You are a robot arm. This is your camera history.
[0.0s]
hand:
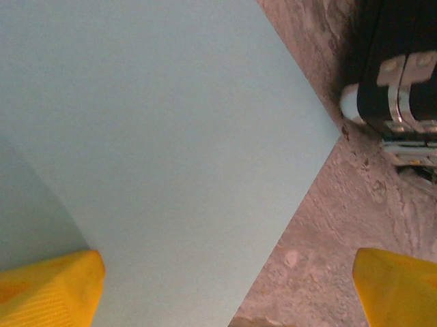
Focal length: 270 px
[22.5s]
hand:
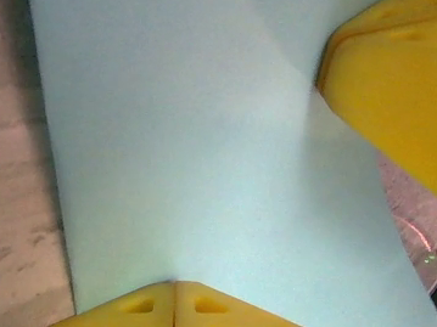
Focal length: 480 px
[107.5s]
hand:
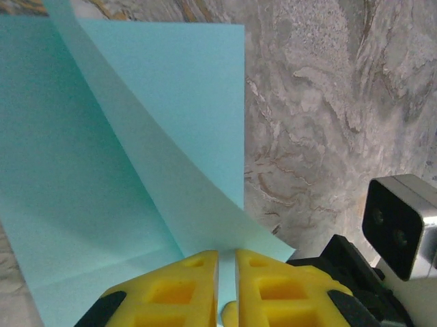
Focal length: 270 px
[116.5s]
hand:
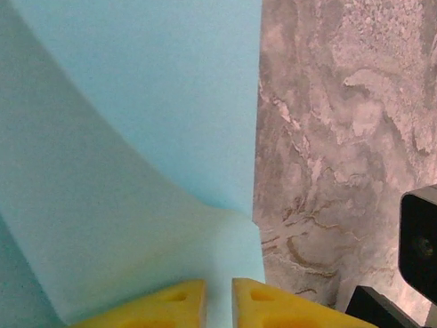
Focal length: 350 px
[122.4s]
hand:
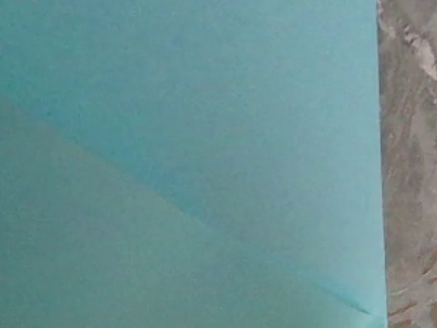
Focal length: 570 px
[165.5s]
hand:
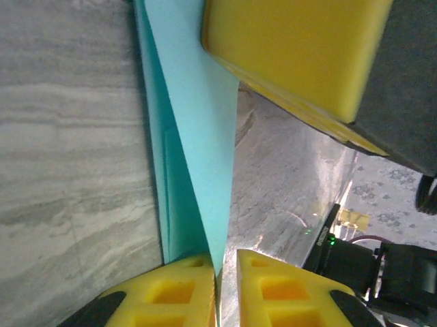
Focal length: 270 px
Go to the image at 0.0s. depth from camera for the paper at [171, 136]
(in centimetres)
10.4 cm.

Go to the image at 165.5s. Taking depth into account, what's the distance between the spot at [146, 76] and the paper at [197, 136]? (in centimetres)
2.2 cm

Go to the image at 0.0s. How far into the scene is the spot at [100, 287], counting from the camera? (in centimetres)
9.4 cm.

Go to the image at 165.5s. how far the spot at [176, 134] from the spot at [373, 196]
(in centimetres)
Somewhere around 66.8 cm.

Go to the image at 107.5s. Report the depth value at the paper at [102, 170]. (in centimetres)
The camera is 9.0 cm from the paper at [102, 170].

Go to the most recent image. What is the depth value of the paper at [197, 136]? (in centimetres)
Estimated at 7.4 cm.

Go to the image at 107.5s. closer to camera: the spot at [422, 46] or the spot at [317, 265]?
The spot at [317, 265] is closest.

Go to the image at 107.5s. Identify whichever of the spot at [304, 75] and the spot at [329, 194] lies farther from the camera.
The spot at [329, 194] is further away.

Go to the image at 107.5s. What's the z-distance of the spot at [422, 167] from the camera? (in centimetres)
Depth: 47.9 cm.

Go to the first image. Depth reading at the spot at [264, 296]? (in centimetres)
The depth is 14.3 cm.

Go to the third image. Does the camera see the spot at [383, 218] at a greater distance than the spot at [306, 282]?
yep

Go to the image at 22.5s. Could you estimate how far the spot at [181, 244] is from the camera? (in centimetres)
It's 9.1 cm away.

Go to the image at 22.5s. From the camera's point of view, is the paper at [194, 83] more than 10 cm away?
nope

